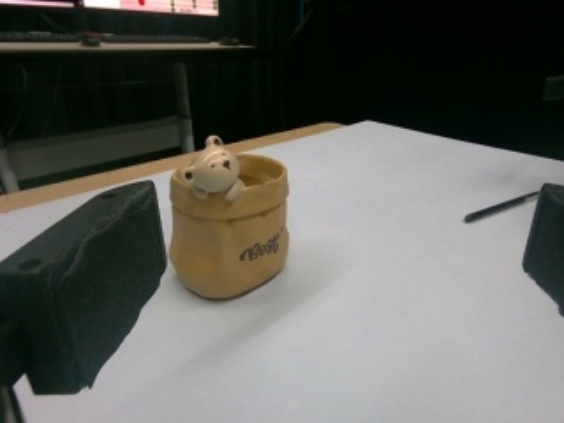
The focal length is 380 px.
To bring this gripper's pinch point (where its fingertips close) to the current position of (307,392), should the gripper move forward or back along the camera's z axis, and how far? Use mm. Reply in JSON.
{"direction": "forward", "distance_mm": 88}

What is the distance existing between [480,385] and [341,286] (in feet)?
0.360

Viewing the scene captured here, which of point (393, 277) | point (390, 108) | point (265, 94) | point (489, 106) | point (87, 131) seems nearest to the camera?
point (393, 277)

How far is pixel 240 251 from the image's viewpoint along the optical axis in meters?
0.248

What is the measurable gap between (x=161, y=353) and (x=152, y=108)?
6.591 ft

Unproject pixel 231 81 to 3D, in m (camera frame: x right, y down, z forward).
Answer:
(-0.320, -0.841, 2.523)

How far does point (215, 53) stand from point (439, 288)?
1348mm

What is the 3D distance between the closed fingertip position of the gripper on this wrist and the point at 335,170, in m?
0.407

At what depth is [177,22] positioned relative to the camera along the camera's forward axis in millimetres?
1852

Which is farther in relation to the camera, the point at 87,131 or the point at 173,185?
the point at 87,131

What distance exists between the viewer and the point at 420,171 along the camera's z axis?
1.647 feet

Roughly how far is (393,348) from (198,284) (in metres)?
0.130

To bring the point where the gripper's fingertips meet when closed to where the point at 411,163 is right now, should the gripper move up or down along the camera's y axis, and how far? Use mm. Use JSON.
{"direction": "up", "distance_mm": 66}

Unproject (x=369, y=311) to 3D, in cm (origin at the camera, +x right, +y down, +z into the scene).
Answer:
(5.8, 6.6, 25.0)

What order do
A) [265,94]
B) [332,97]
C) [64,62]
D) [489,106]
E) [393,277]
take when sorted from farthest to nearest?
[265,94], [332,97], [64,62], [489,106], [393,277]

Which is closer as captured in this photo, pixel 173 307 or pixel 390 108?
pixel 173 307

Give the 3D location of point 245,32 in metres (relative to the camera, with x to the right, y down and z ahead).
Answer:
(-0.195, -0.993, 2.143)

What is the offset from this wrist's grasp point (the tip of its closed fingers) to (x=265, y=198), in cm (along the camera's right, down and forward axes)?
(-2.5, -0.4, 14.1)

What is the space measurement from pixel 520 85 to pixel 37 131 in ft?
6.052

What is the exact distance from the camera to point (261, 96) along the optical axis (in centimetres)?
274.8

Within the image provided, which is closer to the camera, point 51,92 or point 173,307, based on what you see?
point 173,307

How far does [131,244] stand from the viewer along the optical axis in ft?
0.243

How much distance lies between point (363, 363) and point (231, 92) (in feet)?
8.291

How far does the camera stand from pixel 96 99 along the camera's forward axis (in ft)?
6.072

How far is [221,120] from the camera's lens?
257.9 centimetres

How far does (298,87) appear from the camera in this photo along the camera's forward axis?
159.7 centimetres

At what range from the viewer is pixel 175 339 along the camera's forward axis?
23.2 centimetres
